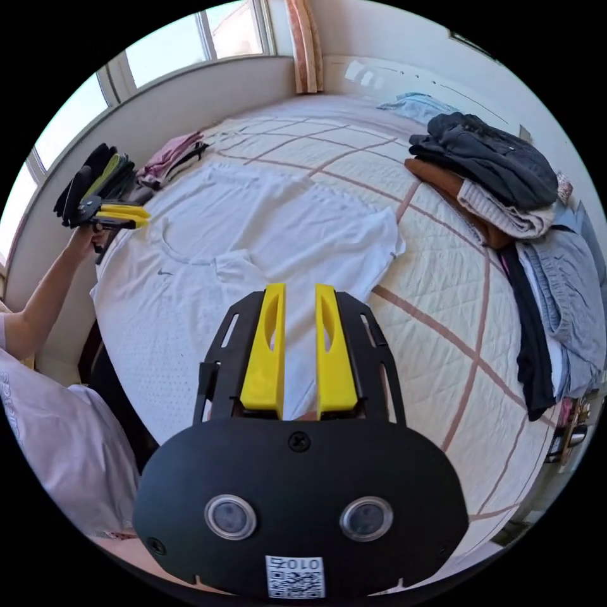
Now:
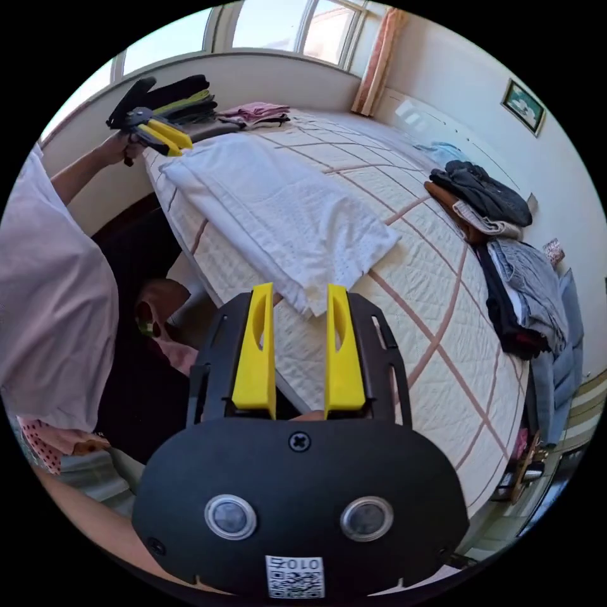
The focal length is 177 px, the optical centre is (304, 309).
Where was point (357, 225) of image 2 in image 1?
hidden
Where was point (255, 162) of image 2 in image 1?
[150, 276]
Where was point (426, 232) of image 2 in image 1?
[419, 290]
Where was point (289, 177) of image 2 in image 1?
[179, 300]
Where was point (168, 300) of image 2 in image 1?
hidden
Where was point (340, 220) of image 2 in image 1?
hidden
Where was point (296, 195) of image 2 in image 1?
[188, 342]
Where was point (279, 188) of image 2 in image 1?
[171, 332]
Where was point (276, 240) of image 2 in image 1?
hidden
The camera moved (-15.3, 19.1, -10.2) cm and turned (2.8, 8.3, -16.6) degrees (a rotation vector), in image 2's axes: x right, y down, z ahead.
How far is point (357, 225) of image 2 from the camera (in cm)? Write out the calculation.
In image 1: hidden, so can't triangulate
Depth ≈ 23.7 cm
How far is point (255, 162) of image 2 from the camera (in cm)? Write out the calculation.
In image 1: (150, 276)
Lens distortion: too large to triangulate
Depth ≈ 29.0 cm
